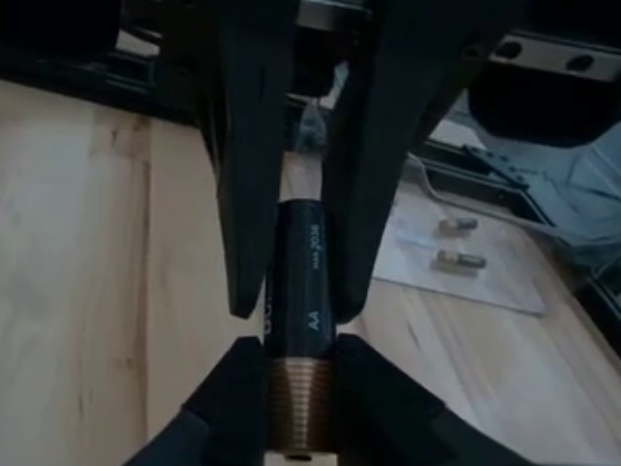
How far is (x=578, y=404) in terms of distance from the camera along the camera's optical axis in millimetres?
410

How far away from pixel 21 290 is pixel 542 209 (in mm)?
501

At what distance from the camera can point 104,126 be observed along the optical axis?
42.6cm

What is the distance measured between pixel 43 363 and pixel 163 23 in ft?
0.62

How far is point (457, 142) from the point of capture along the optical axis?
2.337ft

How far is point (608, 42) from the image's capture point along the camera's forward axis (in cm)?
15.9

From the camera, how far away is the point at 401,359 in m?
0.37

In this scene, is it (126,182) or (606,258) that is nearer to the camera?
(126,182)

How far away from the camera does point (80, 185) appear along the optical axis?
36.2 centimetres

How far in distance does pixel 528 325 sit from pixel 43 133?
39.5cm

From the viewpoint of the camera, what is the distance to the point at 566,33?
6.23 inches

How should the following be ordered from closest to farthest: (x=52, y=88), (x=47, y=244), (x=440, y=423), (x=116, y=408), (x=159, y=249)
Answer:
(x=440, y=423) → (x=116, y=408) → (x=47, y=244) → (x=159, y=249) → (x=52, y=88)

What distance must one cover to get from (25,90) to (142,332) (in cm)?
24.7

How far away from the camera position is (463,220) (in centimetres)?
53.4

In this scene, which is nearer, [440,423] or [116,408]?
[440,423]

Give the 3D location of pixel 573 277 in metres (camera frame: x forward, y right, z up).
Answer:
(0.532, 0.230, -0.040)

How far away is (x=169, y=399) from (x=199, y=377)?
0.074 ft

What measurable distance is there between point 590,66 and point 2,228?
291 mm

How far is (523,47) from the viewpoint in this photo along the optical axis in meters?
0.16

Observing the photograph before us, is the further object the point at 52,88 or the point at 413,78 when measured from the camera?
the point at 52,88

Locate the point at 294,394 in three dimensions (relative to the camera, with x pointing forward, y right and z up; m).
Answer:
(0.095, -0.003, -0.027)

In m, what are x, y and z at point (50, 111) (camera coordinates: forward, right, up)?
(0.413, -0.198, 0.093)

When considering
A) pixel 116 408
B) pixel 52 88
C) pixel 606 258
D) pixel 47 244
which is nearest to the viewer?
pixel 116 408
